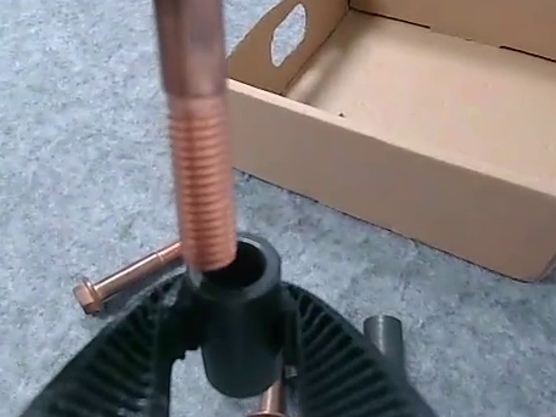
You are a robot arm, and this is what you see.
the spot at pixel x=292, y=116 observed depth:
0.26 meters
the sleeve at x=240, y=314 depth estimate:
0.11 meters
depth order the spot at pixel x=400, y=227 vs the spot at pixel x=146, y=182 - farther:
the spot at pixel x=146, y=182
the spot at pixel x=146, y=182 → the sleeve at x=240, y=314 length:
0.23 meters
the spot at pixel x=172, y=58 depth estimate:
0.08 meters
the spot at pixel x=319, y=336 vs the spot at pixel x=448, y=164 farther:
the spot at pixel x=448, y=164
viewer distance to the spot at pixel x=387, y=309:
0.27 meters
